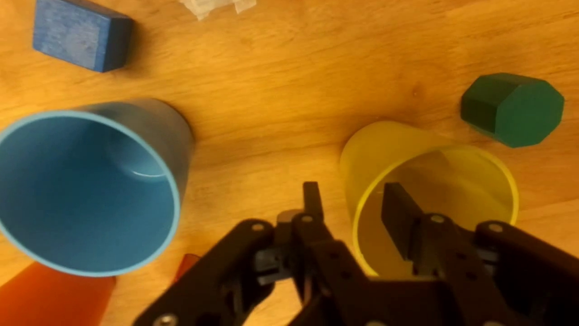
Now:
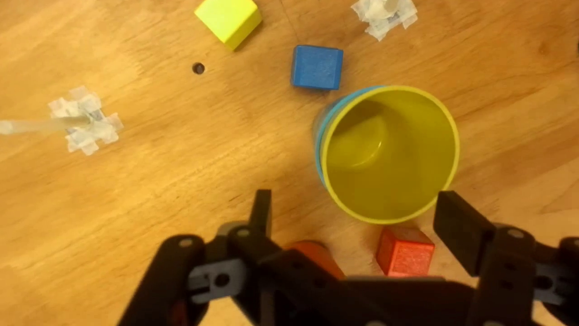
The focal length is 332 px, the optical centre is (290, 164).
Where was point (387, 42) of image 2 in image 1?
[210, 25]
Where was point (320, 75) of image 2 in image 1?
[73, 45]
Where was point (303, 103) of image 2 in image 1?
[84, 78]
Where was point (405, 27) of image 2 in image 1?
[238, 11]
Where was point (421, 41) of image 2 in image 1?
[258, 37]
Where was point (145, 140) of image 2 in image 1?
out of view
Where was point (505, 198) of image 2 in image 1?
hidden
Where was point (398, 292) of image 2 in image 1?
on the gripper
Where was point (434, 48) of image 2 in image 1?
[274, 51]
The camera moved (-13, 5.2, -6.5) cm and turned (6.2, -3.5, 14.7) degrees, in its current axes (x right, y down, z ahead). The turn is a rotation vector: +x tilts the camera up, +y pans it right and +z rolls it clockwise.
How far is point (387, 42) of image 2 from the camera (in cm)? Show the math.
Same point in image 1: (210, 25)
Lens distortion: small
With the camera's turn undone = (210, 25) rotated by (-6.2, 3.5, -14.7) degrees = (207, 88)
Shift in x = 207 - 387 = -180 px
Pixels from centre = 207 - 290 = -83 px
Depth = (focal length * move right - pixels from centre * move ahead) / shift = (332 * (-13) - (-83) * (-6.5)) / (-180) = (-4316 - 539.5) / (-180) = -4855.5 / (-180) = 27.0 cm
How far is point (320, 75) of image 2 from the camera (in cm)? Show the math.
Same point in image 1: (73, 45)
Lens distortion: small
With the camera's turn undone = (73, 45) rotated by (-6.2, 3.5, -14.7) degrees = (88, 140)
Shift in x = 88 - 320 = -232 px
Pixels from centre = 88 - 290 = -202 px
Depth = (focal length * move right - pixels from centre * move ahead) / shift = (332 * (-13) - (-202) * (-6.5)) / (-232) = (-4316 - 1313) / (-232) = -5629 / (-232) = 24.3 cm
